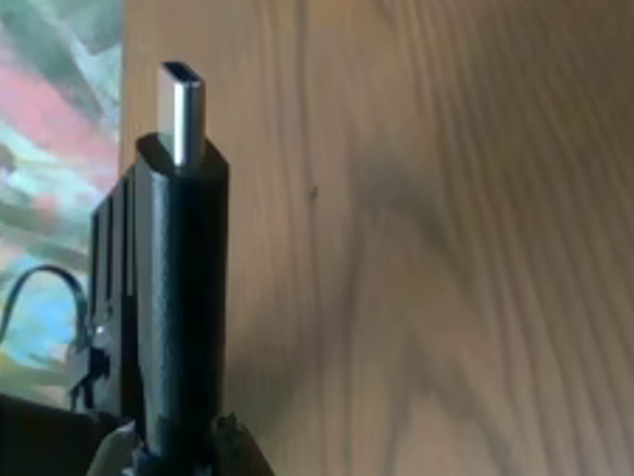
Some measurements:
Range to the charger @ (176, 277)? Around 3.4 in.
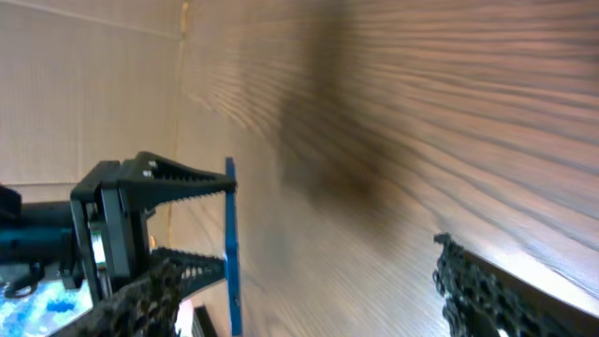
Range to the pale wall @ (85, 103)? Around 27.4 in.
